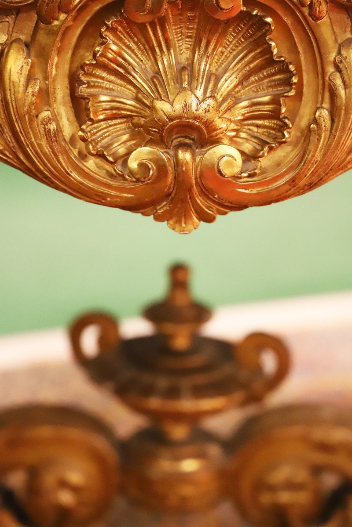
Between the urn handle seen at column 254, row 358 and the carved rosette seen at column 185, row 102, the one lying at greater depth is the urn handle.
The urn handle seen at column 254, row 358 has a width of 5.0 cm.
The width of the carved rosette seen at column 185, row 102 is 14.1 cm.
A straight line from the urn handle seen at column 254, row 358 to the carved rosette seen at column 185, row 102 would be 24.3 cm long.
